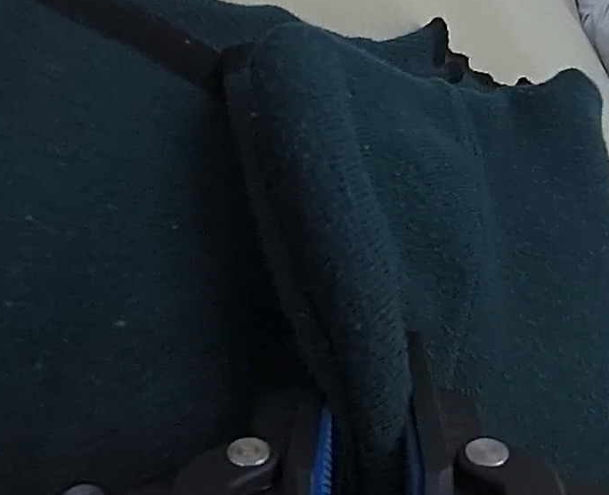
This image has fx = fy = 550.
[request] What distance is the spot at pixel <247, 385> from the camera at, in millimetres? Format: JSON
[reply] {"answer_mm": 120}
[request] How far away does the spot at pixel <269, 174> sit from the point where this was shot, in millimetres? Format: JSON
[reply] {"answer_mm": 120}
[request] Please tell me the depth of the spot at pixel <34, 466> as seen from the camera. In millimetres, please. Format: JSON
[reply] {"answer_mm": 90}
[request] Which has the larger depth value, the spot at pixel <205, 356> or the spot at pixel <5, 239>? Format: JSON
[reply] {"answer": "spot at pixel <205, 356>"}
[request] Is the spot at pixel <300, 482> nearer to the camera than the spot at pixel <604, 89>, or the other way round? Format: JSON
[reply] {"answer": "spot at pixel <300, 482>"}
[request] How much is the distance from the spot at pixel <604, 89> to the spot at pixel <5, 239>, in millimetres? Format: JSON
[reply] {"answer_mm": 530}
